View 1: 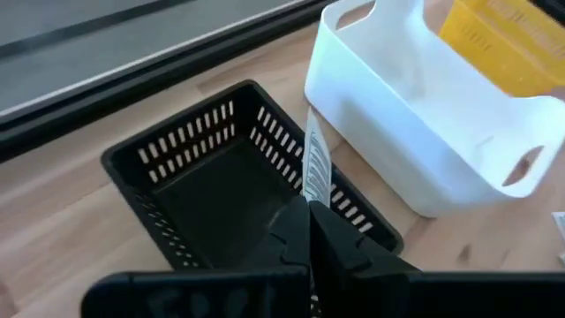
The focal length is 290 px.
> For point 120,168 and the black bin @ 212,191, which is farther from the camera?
Out of point 120,168 and the black bin @ 212,191, the one further from the camera is the black bin @ 212,191.
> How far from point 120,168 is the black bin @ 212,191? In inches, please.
From the black bin @ 212,191 to point 120,168 it is 2.7 in.
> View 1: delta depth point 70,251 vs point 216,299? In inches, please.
The range offset of point 70,251 beyond point 216,299 is 5.7 in.
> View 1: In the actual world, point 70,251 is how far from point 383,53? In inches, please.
Straight-line distance, point 70,251 to point 383,53: 13.2 in.
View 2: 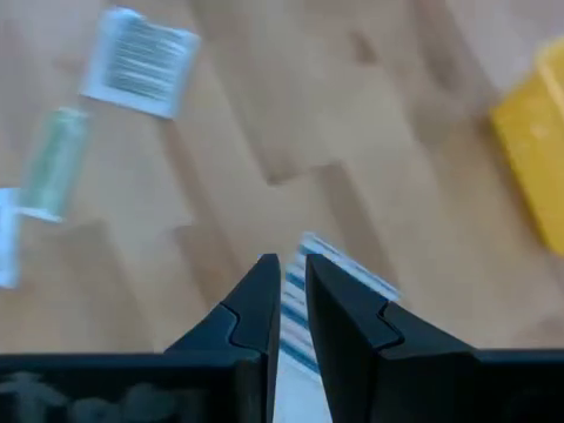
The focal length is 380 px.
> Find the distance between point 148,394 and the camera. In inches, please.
The camera is separated from point 148,394 by 1.4 in.
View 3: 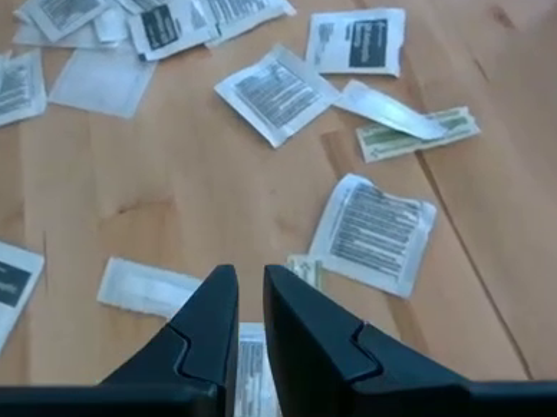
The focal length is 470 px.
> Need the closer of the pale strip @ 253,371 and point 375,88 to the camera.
The nearer to the camera, of the pale strip @ 253,371 and point 375,88, is the pale strip @ 253,371.
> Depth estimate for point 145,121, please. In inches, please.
Point 145,121 sits 11.0 in from the camera.
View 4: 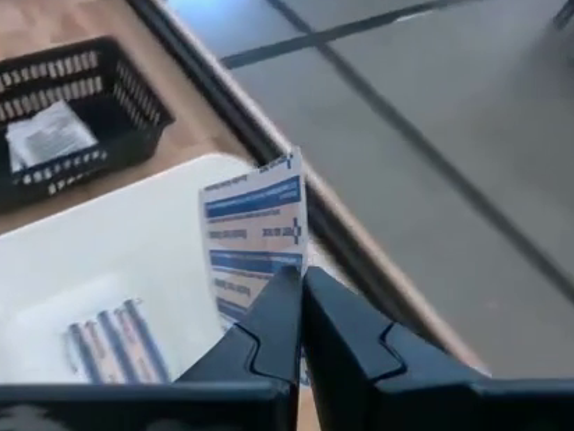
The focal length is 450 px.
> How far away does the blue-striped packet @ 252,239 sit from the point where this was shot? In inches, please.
The blue-striped packet @ 252,239 appears at a camera distance of 5.4 in.
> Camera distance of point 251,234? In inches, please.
The distance between the lens and point 251,234 is 5.4 in.
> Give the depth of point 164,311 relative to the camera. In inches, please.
The z-distance from the camera to point 164,311 is 12.1 in.
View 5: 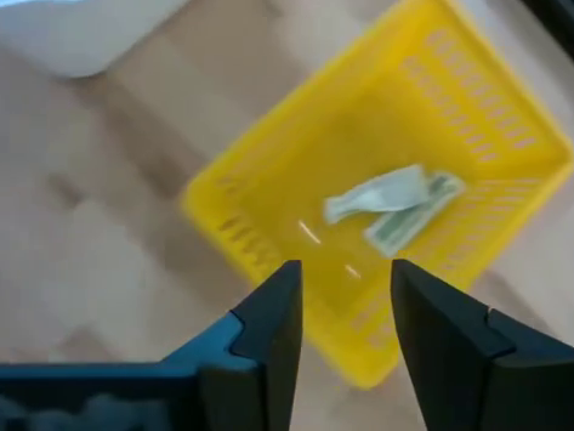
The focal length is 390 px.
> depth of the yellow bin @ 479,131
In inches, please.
Looking through the camera, the yellow bin @ 479,131 is about 8.3 in away.
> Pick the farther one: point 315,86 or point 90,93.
Of point 315,86 and point 90,93, the more remote from the camera is point 90,93.
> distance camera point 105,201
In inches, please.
Point 105,201 has a depth from the camera of 8.3 in.
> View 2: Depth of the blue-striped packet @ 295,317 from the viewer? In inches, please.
The z-distance from the camera to the blue-striped packet @ 295,317 is 8.0 in.
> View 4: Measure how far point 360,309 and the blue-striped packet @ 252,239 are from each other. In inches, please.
The distance from point 360,309 to the blue-striped packet @ 252,239 is 2.4 in.
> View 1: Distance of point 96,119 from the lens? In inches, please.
From where the picture was taken, point 96,119 is about 8.7 in away.
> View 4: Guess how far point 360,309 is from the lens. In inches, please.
Point 360,309 has a depth from the camera of 3.2 in.
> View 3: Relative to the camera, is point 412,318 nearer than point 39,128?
Yes
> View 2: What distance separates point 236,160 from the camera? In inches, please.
Along the camera's viewing axis, point 236,160 is 8.2 in out.
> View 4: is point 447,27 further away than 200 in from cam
No
